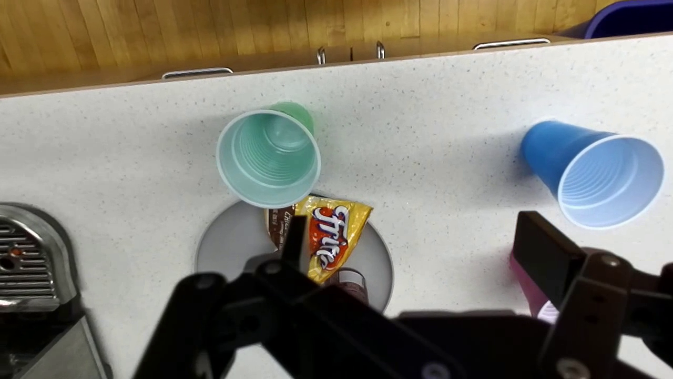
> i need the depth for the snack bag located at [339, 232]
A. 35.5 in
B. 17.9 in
B.
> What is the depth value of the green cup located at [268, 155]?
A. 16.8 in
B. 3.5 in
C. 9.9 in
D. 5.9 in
A.
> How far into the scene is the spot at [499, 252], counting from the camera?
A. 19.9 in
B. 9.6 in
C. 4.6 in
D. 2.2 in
A.
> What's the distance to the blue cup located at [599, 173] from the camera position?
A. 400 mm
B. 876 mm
A.
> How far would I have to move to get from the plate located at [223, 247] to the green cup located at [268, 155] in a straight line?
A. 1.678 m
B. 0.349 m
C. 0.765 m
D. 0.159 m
D.
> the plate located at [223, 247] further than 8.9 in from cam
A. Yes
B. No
A.
